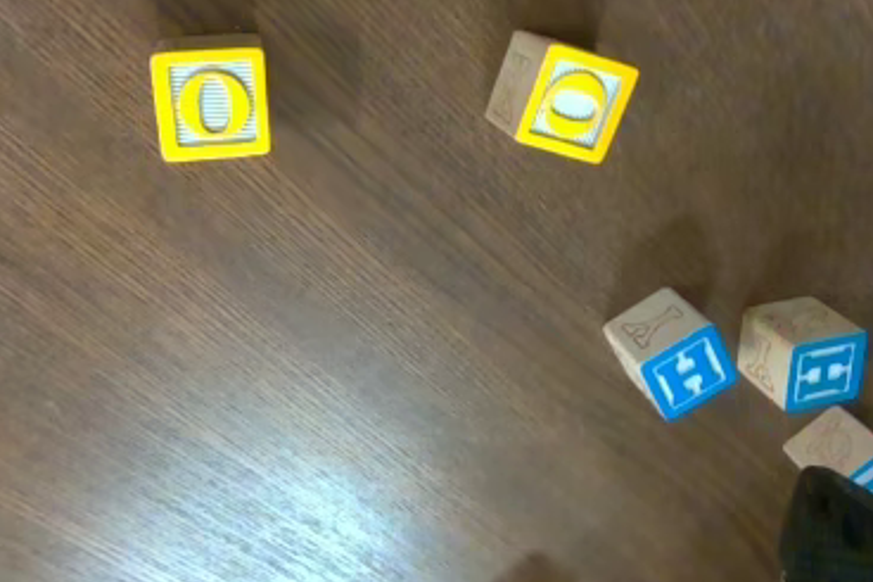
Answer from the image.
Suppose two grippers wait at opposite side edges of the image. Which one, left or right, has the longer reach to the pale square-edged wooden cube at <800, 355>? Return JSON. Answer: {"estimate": "left"}
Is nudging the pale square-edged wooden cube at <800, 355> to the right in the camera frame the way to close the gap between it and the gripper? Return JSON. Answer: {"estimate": "no"}
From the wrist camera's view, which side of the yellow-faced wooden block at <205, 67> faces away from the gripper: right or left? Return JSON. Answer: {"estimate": "left"}
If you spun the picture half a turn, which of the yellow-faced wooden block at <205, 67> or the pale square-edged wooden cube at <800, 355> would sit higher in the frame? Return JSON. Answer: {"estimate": "the pale square-edged wooden cube"}
